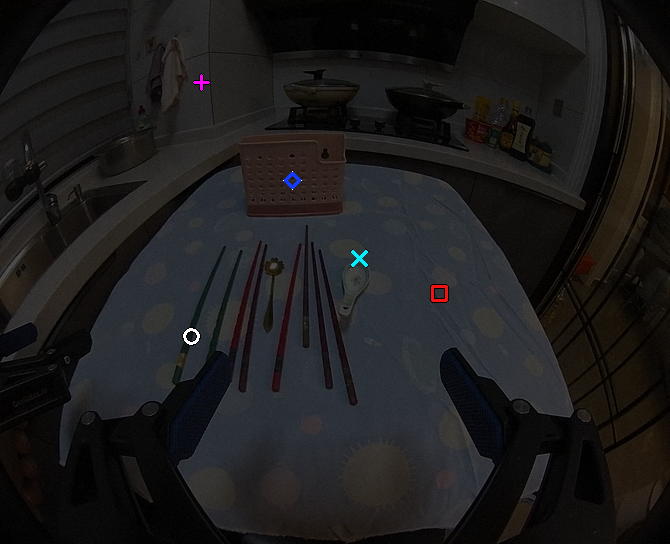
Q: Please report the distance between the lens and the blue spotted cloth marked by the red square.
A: 34.1 cm
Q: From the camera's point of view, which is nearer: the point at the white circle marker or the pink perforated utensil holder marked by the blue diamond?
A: the point at the white circle marker
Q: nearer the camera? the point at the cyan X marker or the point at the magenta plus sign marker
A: the point at the cyan X marker
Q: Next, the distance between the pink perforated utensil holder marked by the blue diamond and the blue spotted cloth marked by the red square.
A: 30.2 cm
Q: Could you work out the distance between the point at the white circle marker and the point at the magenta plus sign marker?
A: 90.1 cm
